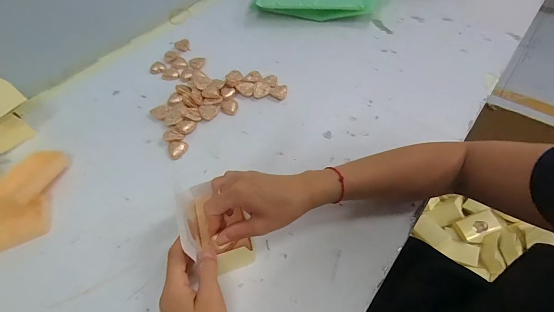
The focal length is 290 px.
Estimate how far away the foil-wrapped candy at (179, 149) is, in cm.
48.0
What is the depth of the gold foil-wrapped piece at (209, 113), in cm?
52.0
